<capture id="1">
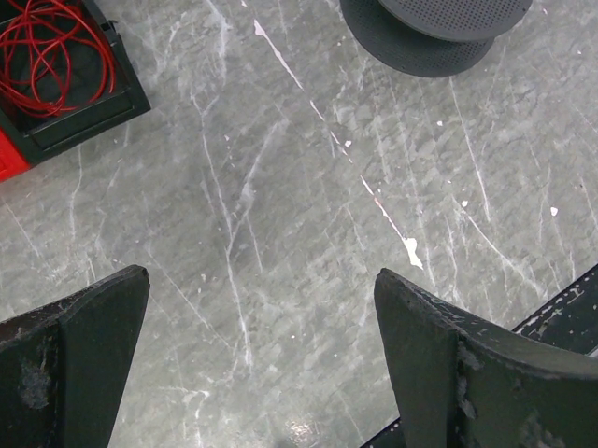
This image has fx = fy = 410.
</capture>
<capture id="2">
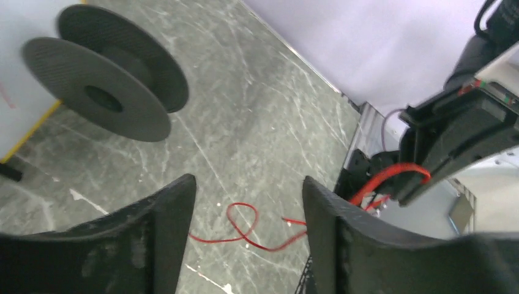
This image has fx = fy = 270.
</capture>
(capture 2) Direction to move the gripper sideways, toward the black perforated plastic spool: left.
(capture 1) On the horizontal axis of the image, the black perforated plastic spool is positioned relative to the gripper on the right.
